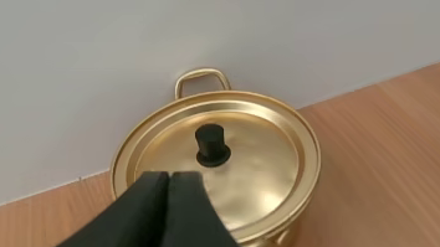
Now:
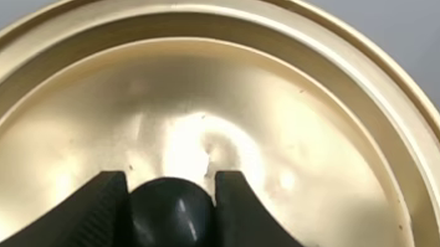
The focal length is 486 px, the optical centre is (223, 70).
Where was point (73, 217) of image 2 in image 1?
on the gripper
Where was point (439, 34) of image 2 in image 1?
out of view
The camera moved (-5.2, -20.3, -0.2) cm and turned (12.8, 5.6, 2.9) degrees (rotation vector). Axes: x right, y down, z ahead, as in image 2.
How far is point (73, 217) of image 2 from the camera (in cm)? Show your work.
Match in image 1: it moves with the camera, so can't triangulate
Depth ≈ 9.3 cm
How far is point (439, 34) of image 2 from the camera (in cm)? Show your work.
Match in image 1: out of view, so can't triangulate
Depth ≈ 44.1 cm
